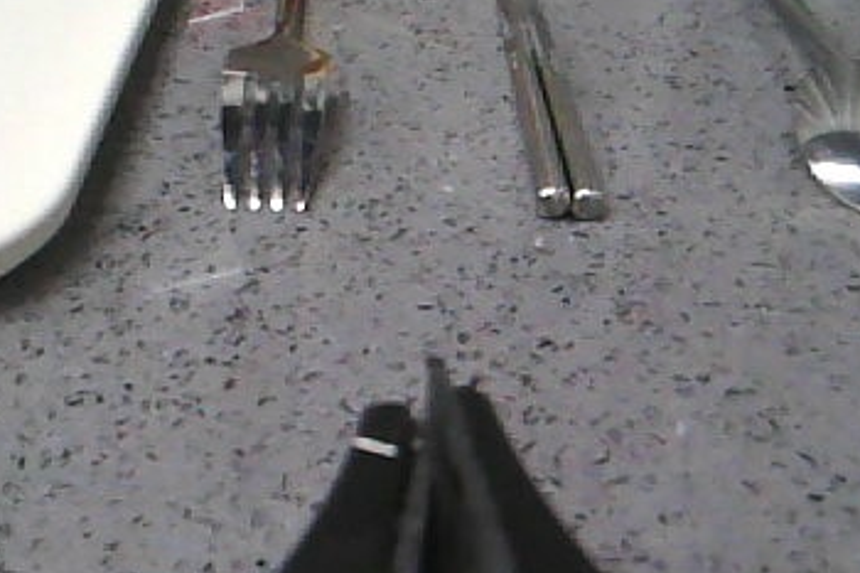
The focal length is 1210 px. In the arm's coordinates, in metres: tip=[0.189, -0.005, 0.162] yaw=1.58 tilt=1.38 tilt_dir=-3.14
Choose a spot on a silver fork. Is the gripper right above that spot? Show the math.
Silver fork: pixel (278, 77)
Going straight down, the gripper lands: below the picture
Gap right in the picture ≈ -0.033 m
Gap up in the picture ≈ 0.154 m
Picture right, in the arm's axes = (cos(yaw), sin(yaw)) = (cos(1.58), sin(1.58)) = (-0.009, 1.000)
Picture up, in the arm's axes = (-sin(yaw), cos(yaw)) = (-1.000, -0.009)
Move = gap right × picture right + gap up × picture up = -0.033 × (-0.009, 1.000) + 0.154 × (-1.000, -0.009) = (-0.154, -0.034) m
New position = tip + move = (0.189, -0.005) + (-0.154, -0.034) = (0.035, -0.039) m
Distance to move = √((-0.154)² + (-0.034)²) = 0.158 m
Lined up (within 0.02 m)? 0.158 ≥ 0.02, so no
